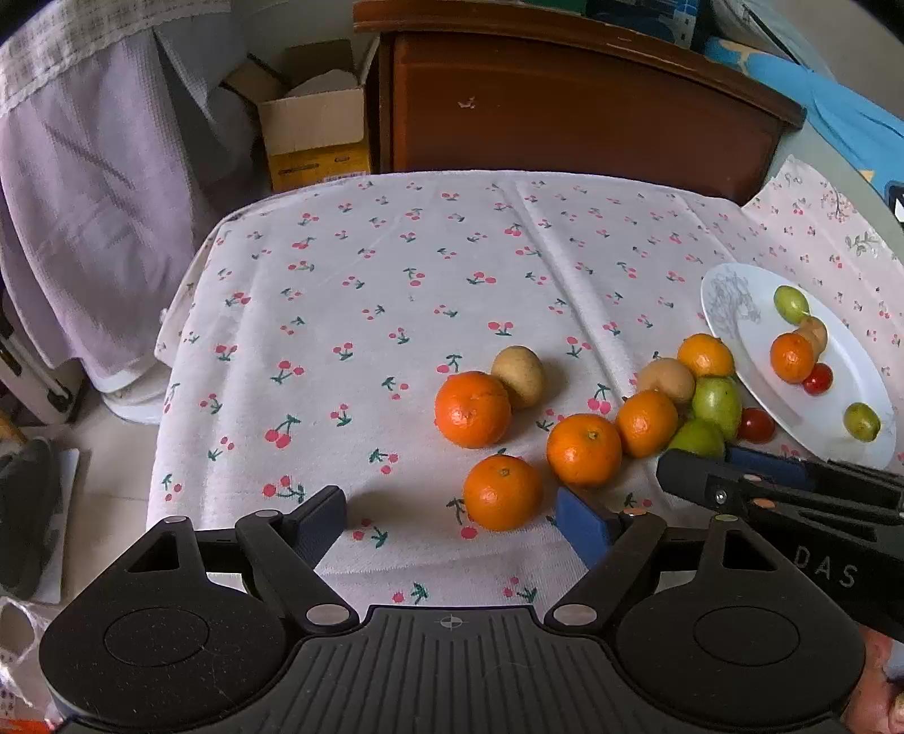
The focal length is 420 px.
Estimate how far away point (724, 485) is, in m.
0.13
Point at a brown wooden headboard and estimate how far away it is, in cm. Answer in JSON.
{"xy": [481, 85], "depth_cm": 29.3}
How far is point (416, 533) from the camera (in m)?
0.16
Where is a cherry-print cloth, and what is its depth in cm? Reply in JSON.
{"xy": [321, 317], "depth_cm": 23.1}
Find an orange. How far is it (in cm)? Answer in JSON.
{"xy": [472, 406], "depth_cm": 17.1}
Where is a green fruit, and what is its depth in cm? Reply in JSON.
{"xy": [717, 401], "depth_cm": 18.1}
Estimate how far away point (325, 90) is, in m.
0.49
